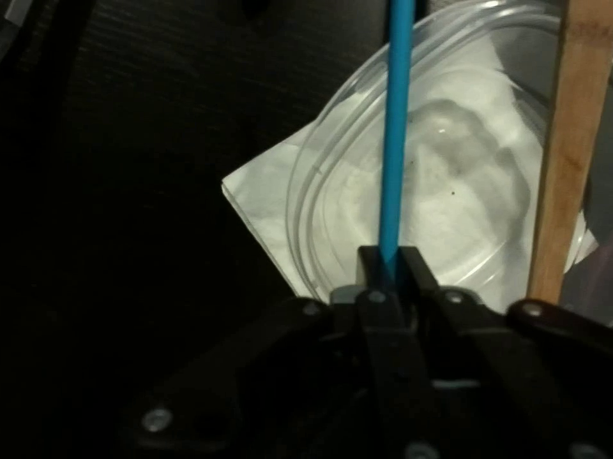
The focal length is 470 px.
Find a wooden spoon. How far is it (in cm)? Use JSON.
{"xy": [590, 26], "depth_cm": 16.7}
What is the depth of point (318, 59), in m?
0.260
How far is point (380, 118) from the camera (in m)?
0.267
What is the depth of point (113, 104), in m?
0.258
